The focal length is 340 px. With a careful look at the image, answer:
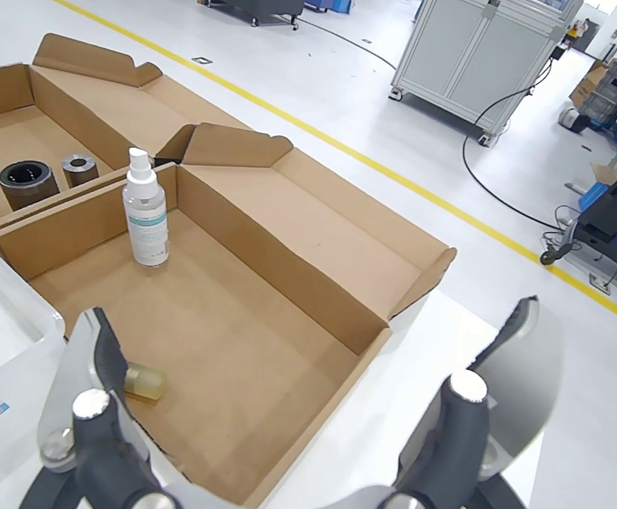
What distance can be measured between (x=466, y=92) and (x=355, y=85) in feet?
2.904

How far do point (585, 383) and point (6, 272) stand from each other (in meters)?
1.765

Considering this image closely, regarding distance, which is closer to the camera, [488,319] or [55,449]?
[55,449]

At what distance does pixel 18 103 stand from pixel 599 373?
2005 millimetres

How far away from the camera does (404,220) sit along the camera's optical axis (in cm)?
55.9

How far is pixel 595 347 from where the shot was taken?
1.455 m

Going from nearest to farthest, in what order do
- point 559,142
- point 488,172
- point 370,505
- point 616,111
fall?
point 370,505 → point 488,172 → point 559,142 → point 616,111

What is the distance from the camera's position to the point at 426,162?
7.455 ft

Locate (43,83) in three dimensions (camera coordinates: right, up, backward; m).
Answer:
(-0.405, 0.261, -0.508)

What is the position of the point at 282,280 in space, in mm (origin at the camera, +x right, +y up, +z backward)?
(-34, -31, -409)

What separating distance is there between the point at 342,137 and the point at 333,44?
2.176 meters

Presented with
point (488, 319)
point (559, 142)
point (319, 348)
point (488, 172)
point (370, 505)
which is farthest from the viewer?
point (559, 142)

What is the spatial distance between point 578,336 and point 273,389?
169.5 centimetres

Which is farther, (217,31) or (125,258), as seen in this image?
(217,31)

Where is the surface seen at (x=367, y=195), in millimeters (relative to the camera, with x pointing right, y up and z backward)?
(96, 98, -583)

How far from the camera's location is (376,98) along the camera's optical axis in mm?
2887

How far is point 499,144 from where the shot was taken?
2.896m

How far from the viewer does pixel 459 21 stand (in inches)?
100.80

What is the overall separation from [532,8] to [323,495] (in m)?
3.130

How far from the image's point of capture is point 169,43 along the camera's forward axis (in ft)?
8.425

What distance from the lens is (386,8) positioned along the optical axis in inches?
253.41

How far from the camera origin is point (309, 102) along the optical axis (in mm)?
2435

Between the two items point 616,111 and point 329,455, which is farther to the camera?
point 616,111
